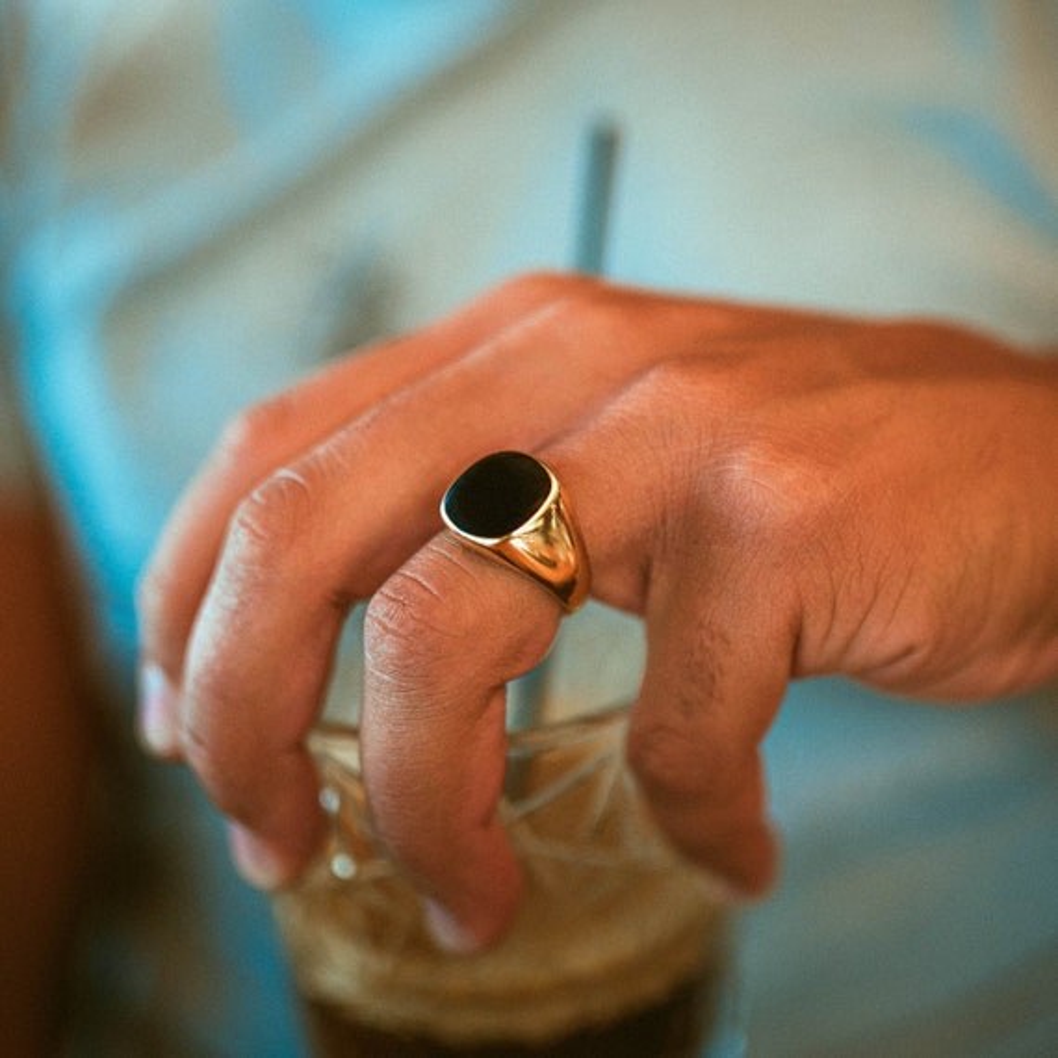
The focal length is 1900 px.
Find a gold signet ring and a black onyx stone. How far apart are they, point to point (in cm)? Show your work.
Gold signet ring: pixel (520, 522), depth ≈ 24.4 cm
Black onyx stone: pixel (498, 494), depth ≈ 24.7 cm
Offset in the image plane ≈ 0.5 cm
Depth offset = 24.7 - 24.4 = 0.3 cm
Distance = √(offset in the image plane² + depth offset²) = √(0.5² + 0.3²) = 0.6 cm
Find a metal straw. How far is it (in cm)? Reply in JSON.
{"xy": [583, 262], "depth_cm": 35.9}
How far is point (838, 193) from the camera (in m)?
0.385
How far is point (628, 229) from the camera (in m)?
0.405
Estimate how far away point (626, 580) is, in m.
0.266
